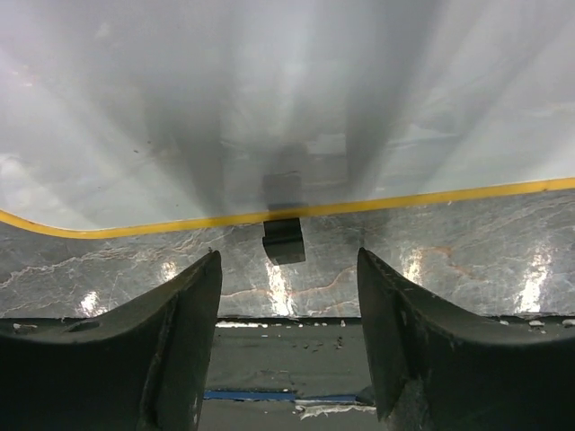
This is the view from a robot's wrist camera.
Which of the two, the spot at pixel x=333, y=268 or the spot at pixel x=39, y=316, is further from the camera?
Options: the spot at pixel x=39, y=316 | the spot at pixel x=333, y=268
the spot at pixel x=39, y=316
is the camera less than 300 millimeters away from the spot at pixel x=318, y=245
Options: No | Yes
Yes
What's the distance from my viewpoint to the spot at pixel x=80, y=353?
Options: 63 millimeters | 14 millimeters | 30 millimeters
63 millimeters
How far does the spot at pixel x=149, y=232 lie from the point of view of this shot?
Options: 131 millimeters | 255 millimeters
131 millimeters
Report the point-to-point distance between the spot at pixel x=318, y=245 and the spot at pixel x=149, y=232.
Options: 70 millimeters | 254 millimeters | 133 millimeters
70 millimeters
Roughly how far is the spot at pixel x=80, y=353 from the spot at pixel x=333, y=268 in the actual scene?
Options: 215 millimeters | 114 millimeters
114 millimeters
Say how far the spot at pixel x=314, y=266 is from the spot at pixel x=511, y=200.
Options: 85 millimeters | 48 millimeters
85 millimeters
